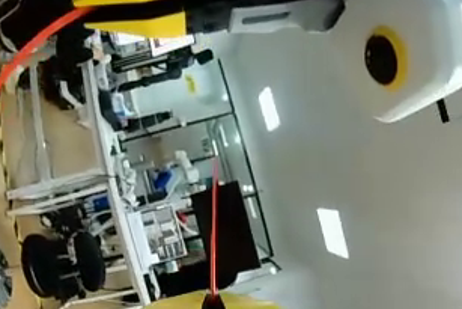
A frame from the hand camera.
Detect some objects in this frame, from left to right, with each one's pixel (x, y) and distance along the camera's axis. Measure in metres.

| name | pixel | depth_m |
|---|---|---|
| black office chair | [63, 270] | 1.485 |
| black monitor | [237, 250] | 2.060 |

